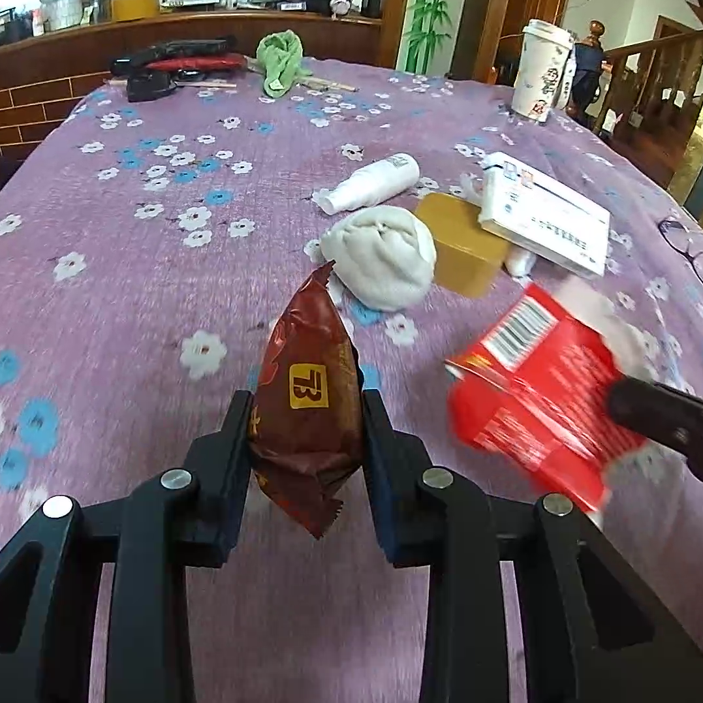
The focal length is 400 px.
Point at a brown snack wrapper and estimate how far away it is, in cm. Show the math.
Position in the image: (307, 386)
Opposite edges: (255, 403), (360, 399)
Apparent size = sqrt((360 - 255)**2 + (403 - 399)**2) = 105 px
Real size ~ 2.7 cm
Depth = focal length * real size / apparent size = 400 * 2.7 / 105 = 10.3 cm
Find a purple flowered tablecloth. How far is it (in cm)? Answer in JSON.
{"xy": [127, 282], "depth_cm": 21.8}
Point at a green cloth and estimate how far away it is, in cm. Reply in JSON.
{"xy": [281, 60], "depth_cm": 50.3}
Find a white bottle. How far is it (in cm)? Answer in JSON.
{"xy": [369, 184], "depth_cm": 28.1}
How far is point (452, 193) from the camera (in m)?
0.33
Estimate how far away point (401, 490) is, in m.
0.08
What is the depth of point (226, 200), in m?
0.29
